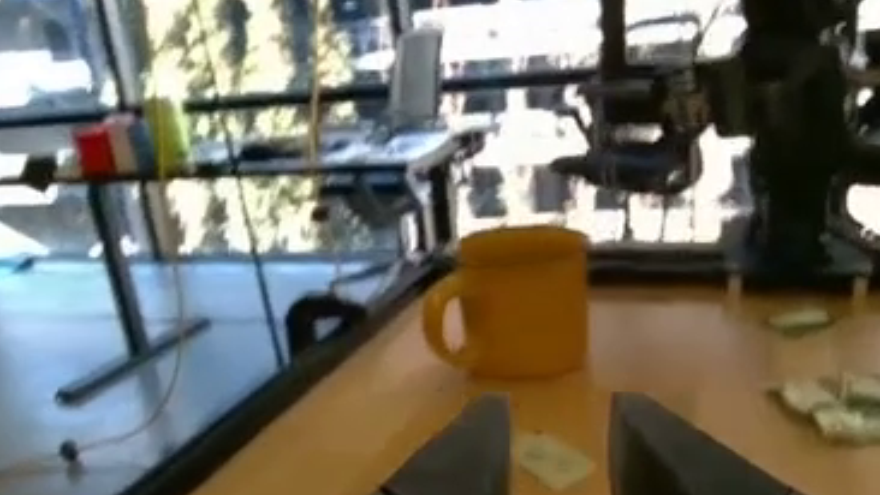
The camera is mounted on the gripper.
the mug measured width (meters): 0.122
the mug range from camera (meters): 0.560
